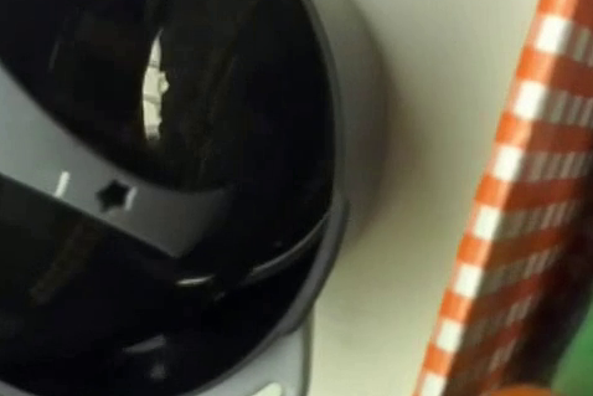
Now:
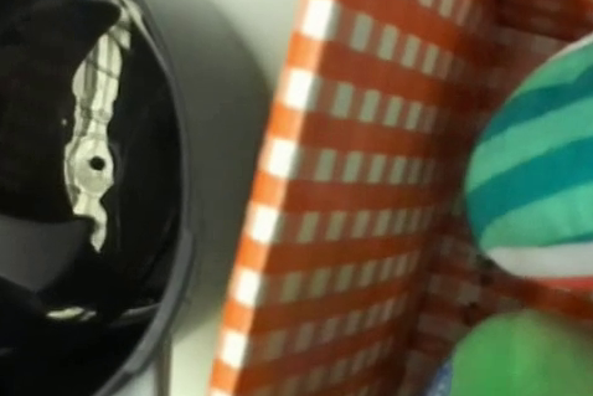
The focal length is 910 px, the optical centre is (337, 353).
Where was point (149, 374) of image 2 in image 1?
[299, 332]
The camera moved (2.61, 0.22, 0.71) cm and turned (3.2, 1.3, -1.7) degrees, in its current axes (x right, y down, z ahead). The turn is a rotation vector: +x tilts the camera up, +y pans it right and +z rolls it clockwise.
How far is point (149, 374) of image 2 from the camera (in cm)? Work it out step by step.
Same point in image 1: (299, 332)
Lens distortion: small
Without the rotation = (299, 332) rotated by (-3.2, -1.3, 1.7) degrees = (278, 381)
Parallax in x = 278 - 149 = 129 px
Pixels from centre = 278 - 337 = -59 px
Depth = (focal length × move right - pixels from centre × move ahead) / parallax = (910 × 2.61 - (-59) × 0.71) / 129 = (2375.1 - (-41.89)) / 129 = 2416.99 / 129 = 18.7 cm
